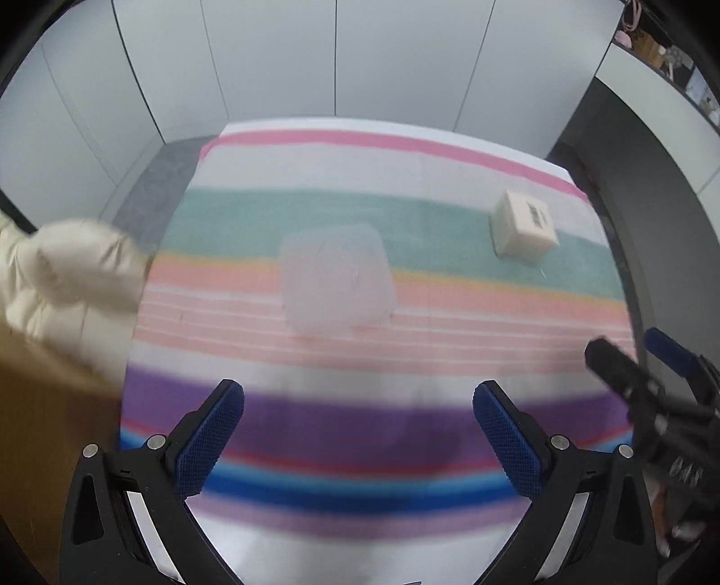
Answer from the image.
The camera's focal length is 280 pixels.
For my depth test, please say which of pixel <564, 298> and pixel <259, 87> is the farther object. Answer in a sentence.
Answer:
Pixel <259, 87> is the more distant one.
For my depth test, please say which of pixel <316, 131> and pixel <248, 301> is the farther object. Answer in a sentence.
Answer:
Pixel <316, 131> is the more distant one.
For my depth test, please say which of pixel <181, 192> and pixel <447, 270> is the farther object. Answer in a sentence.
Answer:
Pixel <181, 192> is the more distant one.
